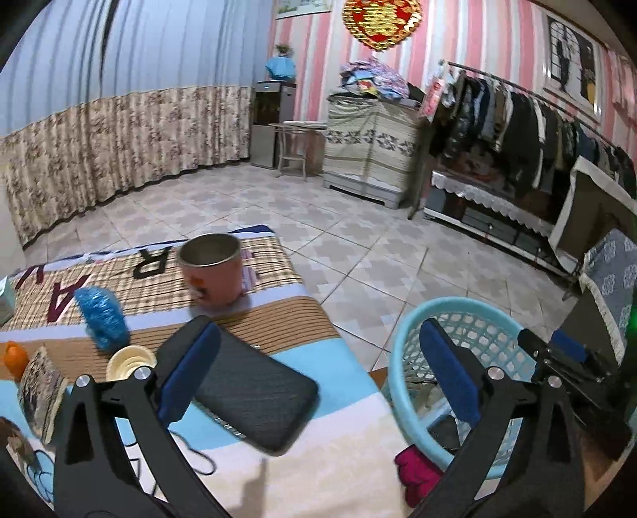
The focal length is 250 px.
Prompt: What's the z-distance of point x=213, y=208 from the camera? (Unit: mm) Just the number.
Response: 1625

Prompt: The black power bank at x=255, y=395 — depth? (Unit: mm) Just the number.
Response: 178

Prompt: is the camera less than 500 mm away from the basket at x=402, y=359
Response: Yes

